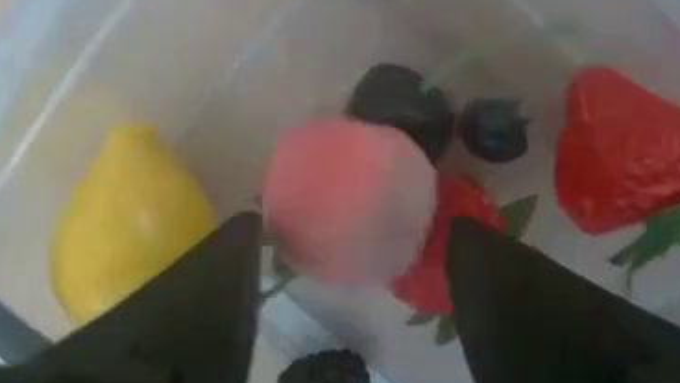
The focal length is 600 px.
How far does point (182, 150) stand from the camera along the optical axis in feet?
0.551

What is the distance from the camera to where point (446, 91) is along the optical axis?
0.146 metres

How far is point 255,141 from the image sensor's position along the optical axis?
163 millimetres

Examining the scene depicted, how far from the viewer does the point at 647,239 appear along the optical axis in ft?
0.509

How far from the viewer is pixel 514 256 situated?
0.082 meters

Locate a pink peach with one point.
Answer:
[346, 202]

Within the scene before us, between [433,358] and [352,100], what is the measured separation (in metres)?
0.083

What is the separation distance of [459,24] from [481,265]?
7.3 cm

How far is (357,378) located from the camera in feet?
0.598

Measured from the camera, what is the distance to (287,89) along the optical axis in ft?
0.505

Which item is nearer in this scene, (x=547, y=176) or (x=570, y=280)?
(x=570, y=280)

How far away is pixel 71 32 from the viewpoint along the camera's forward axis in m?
0.158

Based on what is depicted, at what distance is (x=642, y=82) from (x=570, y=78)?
0.051 ft

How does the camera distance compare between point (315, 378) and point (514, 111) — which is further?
point (315, 378)

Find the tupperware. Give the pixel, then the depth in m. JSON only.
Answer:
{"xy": [10, 119], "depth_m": 0.176}

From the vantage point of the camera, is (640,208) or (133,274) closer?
(640,208)

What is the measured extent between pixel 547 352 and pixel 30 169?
0.550ft

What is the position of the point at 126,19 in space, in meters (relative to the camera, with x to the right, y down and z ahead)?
(-0.057, -0.046, 0.154)

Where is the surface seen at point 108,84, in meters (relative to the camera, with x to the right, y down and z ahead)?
(-0.065, -0.030, 0.164)
